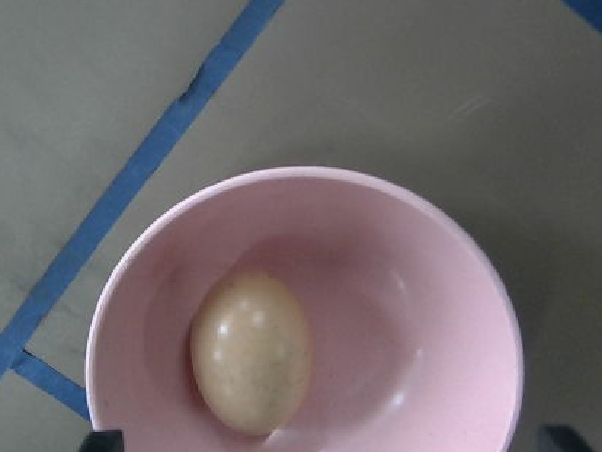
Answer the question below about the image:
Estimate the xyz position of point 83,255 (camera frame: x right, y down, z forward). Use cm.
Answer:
(-8.6, 1.1, 26.2)

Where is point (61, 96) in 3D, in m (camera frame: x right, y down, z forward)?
(-0.091, -0.049, 0.250)

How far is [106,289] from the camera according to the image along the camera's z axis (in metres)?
0.21

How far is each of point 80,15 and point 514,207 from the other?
0.18 metres

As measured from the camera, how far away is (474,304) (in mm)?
221

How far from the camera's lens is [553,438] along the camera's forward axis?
0.14 meters

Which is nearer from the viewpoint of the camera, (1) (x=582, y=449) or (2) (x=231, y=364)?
(1) (x=582, y=449)

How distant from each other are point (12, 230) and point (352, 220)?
134mm

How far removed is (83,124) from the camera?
0.25 metres

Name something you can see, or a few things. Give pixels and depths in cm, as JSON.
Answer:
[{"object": "egg", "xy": [250, 350], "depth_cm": 23.9}]

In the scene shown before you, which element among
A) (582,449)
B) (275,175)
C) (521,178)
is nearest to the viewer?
(582,449)

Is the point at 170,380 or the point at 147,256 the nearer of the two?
the point at 147,256

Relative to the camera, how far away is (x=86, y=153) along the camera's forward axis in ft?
0.83

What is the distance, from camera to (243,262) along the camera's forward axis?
256 mm

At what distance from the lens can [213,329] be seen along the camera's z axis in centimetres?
24.4

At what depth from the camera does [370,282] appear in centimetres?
25.7

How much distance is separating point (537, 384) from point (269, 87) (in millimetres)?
160

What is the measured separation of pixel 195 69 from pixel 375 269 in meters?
0.10
